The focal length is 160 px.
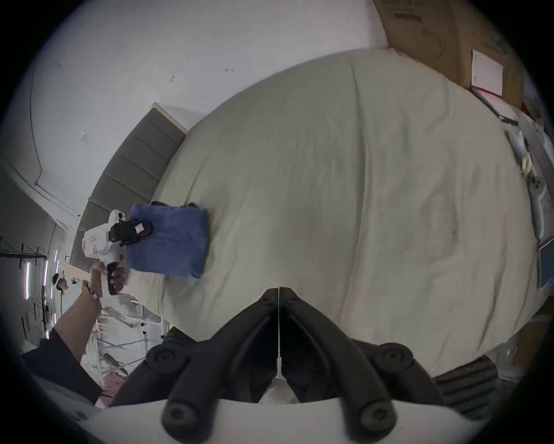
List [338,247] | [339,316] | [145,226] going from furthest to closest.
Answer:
[145,226] → [338,247] → [339,316]

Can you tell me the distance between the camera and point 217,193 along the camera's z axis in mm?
385

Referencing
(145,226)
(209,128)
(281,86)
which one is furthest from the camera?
(209,128)

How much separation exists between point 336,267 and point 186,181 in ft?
1.85

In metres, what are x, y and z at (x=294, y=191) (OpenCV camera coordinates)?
(0.029, -0.051, 0.271)

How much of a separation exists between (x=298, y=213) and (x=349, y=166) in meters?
0.12

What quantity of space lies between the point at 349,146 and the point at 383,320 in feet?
0.89

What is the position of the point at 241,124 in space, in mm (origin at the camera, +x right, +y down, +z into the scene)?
(-125, -347, 506)

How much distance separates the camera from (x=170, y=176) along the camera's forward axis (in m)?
0.71

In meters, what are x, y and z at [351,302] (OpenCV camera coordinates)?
(0.088, 0.095, 0.168)

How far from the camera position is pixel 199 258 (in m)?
0.31

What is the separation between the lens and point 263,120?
1.433 feet

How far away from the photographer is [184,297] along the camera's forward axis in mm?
308

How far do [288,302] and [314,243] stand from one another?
0.14 metres

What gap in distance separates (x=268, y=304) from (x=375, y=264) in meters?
0.15

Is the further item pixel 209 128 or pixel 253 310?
pixel 209 128

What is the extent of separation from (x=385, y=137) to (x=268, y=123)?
12.35 inches

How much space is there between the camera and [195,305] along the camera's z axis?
28.4 cm

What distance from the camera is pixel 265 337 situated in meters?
0.07

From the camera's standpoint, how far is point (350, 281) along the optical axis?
0.586ft

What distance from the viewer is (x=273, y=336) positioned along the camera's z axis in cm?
8.2

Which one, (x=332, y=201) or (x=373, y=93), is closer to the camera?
(x=332, y=201)

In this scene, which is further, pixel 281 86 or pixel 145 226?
pixel 281 86
